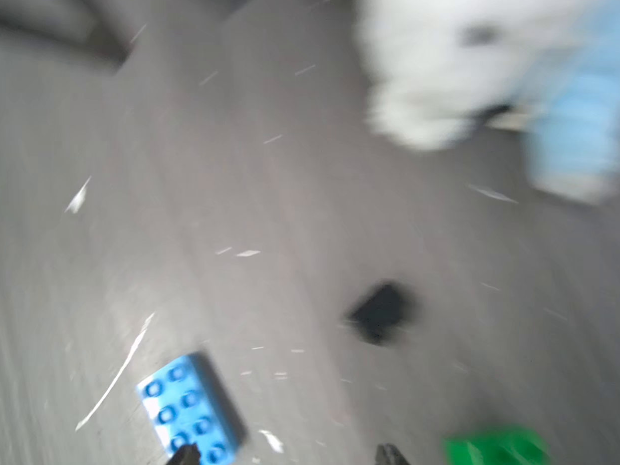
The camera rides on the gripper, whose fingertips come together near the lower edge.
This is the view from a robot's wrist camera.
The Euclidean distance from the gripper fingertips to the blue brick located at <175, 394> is 13 centimeters.
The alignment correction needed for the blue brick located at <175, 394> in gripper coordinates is 7 centimeters to the left and 6 centimeters down.
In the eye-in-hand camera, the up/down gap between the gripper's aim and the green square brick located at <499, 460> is 8 centimeters down.
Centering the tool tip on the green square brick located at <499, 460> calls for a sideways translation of 11 centimeters to the right.
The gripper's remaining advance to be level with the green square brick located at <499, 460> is 6 centimeters.
